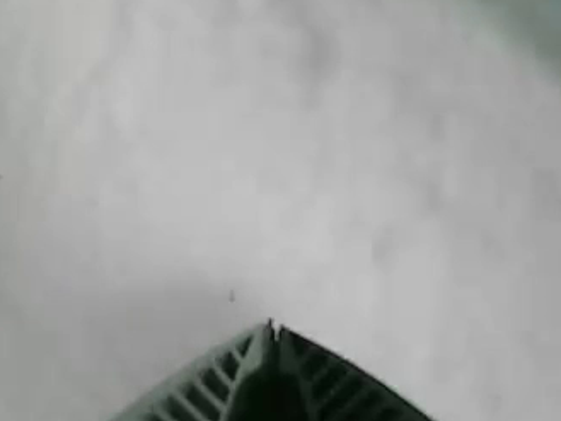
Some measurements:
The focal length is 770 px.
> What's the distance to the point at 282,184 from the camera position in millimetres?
172 mm
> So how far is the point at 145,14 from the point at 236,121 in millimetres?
33 mm
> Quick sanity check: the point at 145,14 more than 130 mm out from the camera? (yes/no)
Yes
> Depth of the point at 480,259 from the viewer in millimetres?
165 mm
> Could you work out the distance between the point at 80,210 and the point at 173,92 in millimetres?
34 mm
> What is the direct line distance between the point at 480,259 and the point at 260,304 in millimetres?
49 mm
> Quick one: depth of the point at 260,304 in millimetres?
169 mm
